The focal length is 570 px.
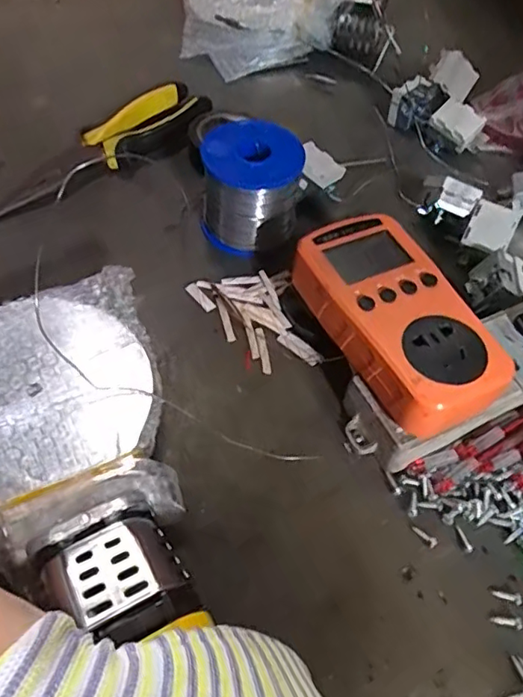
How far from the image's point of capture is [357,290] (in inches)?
11.73

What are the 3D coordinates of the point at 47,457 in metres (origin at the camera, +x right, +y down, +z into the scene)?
(-0.101, 0.052, 0.270)

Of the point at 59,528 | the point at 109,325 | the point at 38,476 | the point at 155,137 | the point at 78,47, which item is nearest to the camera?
the point at 59,528

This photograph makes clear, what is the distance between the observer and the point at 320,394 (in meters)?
0.340

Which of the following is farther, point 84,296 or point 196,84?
point 196,84

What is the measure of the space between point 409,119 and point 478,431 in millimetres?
293

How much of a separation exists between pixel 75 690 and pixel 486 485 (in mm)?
230

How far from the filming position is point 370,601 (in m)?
0.275

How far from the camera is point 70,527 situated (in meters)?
0.241

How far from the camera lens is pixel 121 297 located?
12.31 inches

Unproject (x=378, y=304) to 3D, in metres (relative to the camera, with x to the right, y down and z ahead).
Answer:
(0.061, -0.023, 0.296)

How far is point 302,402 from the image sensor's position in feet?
1.109

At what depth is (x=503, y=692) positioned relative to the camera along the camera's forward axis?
10.20 inches

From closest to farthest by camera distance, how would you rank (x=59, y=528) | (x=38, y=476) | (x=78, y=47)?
(x=59, y=528) → (x=38, y=476) → (x=78, y=47)

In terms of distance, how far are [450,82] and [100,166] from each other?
0.309 m

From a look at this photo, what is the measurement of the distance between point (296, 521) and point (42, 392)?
14.5 cm

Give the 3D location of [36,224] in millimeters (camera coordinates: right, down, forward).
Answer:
(-158, -87, 400)

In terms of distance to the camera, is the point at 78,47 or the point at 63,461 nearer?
the point at 63,461

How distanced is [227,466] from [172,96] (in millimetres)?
320

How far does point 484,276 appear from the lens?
14.42 inches

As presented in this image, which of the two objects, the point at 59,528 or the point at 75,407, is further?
the point at 75,407

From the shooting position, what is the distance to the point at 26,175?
420 mm

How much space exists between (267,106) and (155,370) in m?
0.324
